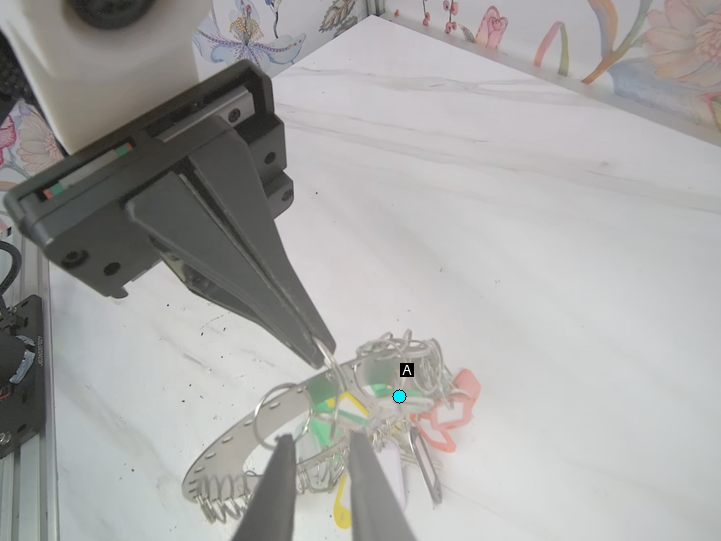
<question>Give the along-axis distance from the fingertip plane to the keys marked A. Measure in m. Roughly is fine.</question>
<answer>0.04</answer>
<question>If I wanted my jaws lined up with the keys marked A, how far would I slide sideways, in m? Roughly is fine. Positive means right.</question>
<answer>+0.03</answer>
